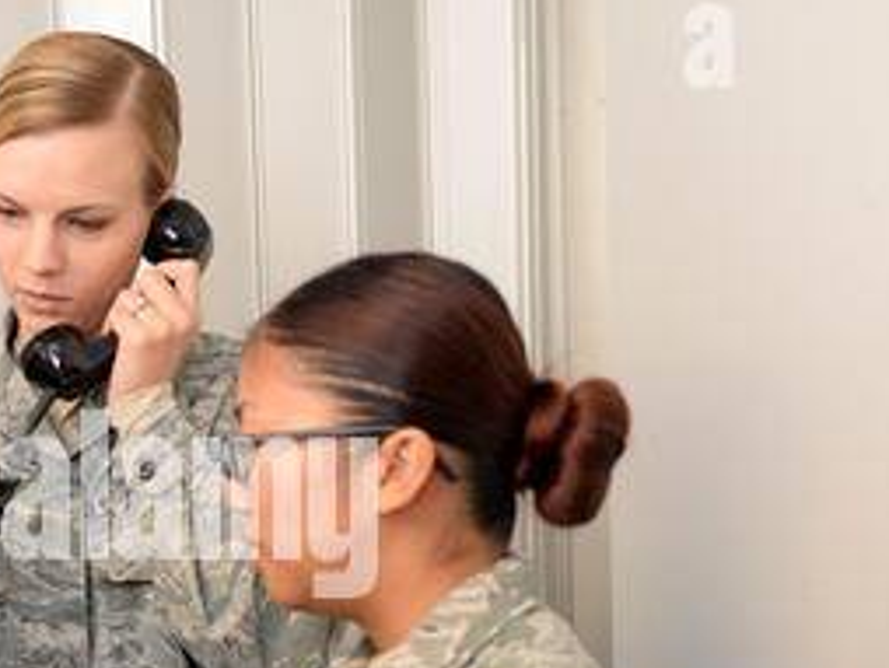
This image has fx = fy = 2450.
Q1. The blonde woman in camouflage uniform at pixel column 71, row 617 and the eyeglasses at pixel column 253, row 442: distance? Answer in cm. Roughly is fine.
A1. 43 cm.

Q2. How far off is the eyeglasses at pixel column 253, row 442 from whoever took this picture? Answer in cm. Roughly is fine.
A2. 159 cm.

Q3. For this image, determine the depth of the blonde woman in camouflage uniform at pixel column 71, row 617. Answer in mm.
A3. 1981 mm.

